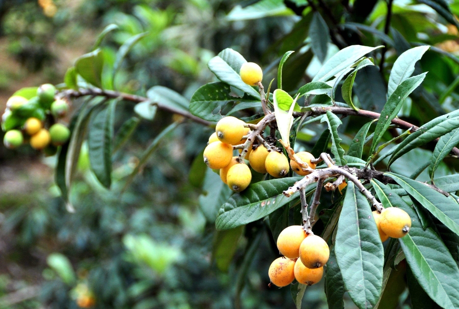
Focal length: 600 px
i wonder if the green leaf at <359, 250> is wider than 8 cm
nope
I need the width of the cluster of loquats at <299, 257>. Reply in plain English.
A grasp on the cluster of loquats at <299, 257> requires a jaw opening of about 6.8 cm.
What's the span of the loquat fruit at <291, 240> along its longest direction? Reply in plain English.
Physically, the loquat fruit at <291, 240> is about 3.6 cm in length.
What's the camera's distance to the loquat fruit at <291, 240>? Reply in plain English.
The loquat fruit at <291, 240> appears at a camera distance of 65.6 cm.
